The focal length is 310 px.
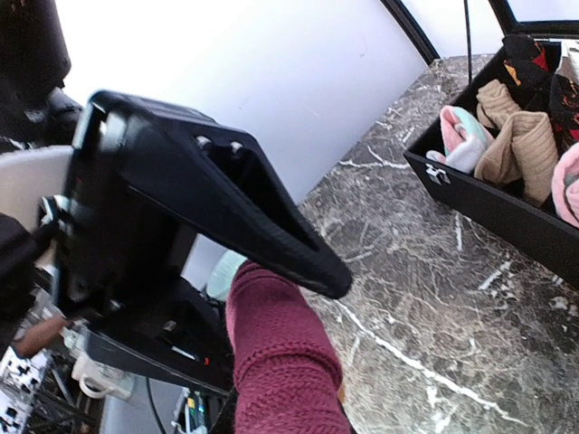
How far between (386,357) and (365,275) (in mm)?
116

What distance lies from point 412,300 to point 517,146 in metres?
0.182

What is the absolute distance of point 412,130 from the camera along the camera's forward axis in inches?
19.34

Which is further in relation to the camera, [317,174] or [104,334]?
[317,174]

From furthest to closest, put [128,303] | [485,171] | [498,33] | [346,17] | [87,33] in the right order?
1. [346,17]
2. [87,33]
3. [498,33]
4. [485,171]
5. [128,303]

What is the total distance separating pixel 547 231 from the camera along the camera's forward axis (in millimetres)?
163

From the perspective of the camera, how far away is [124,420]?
65mm

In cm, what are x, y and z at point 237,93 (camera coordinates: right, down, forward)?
(-8.5, -24.3, 57.2)

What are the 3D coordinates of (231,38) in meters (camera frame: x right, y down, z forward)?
(-0.097, -0.350, 0.532)

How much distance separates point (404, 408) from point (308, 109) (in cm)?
55.4

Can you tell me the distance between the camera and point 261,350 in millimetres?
66

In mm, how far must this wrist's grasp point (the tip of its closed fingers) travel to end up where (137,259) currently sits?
72

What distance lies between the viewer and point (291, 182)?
648mm

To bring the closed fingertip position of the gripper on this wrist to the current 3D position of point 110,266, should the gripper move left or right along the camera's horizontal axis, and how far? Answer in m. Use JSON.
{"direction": "left", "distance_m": 0.062}

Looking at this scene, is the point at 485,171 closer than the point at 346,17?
Yes

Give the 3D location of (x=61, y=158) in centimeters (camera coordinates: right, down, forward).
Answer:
(-7.1, -1.9, 8.1)

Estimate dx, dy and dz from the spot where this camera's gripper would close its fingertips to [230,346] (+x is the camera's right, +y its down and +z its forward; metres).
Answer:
(-0.022, 0.004, 0.031)

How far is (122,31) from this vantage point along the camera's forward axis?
1.532 feet

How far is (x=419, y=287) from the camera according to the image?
0.294 metres

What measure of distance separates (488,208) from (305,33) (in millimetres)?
514

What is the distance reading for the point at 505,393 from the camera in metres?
0.164

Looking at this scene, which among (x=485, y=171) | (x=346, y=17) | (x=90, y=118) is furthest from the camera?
(x=346, y=17)

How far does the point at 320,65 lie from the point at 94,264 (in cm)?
61.6

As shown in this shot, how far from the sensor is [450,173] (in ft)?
0.836

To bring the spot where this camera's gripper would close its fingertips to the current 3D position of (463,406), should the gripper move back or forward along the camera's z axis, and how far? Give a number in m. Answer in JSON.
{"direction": "back", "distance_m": 0.036}

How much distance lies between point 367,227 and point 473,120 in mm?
215

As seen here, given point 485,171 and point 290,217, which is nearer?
point 290,217
